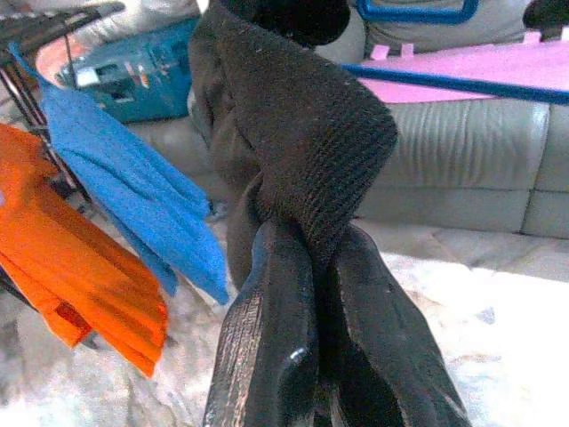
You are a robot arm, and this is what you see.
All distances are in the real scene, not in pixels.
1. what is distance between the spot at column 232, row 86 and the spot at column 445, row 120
76.6 cm.
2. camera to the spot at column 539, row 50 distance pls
89.1 cm.
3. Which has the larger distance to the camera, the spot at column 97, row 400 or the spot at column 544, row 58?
The spot at column 97, row 400.
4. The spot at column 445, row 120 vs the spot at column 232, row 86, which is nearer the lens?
The spot at column 232, row 86.
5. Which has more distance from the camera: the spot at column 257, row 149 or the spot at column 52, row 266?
The spot at column 52, row 266.
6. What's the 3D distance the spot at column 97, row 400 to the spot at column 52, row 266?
50.3 cm.
